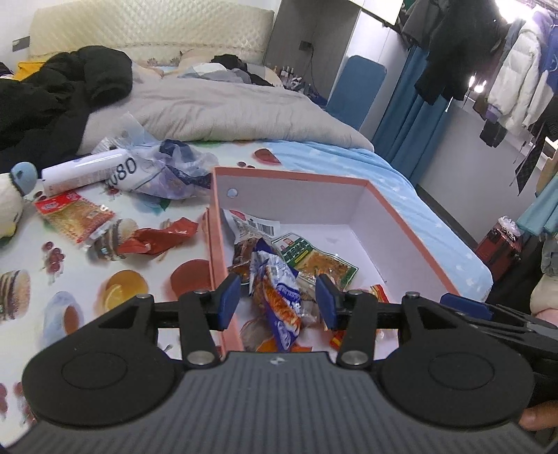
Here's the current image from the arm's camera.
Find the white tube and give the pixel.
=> x=84, y=171
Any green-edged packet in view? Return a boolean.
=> true
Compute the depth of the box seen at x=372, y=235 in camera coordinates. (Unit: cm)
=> 48.7
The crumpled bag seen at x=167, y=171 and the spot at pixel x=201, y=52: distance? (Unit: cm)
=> 152.2
